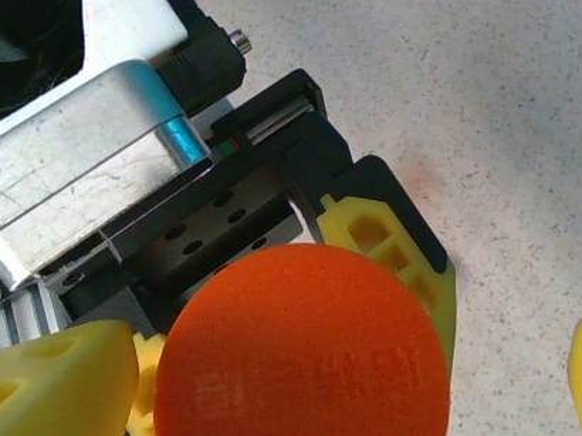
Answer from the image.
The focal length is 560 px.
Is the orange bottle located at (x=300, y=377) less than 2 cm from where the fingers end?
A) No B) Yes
B) Yes
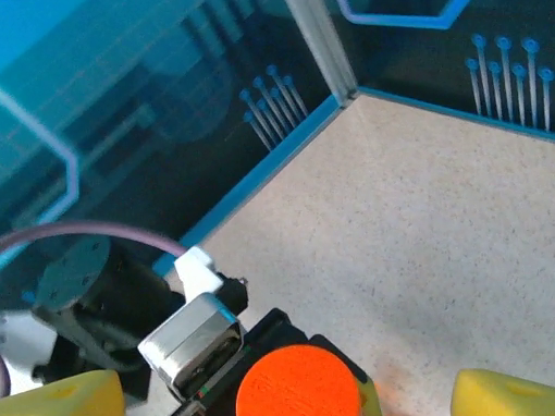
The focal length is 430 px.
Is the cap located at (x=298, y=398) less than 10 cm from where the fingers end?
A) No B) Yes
B) Yes
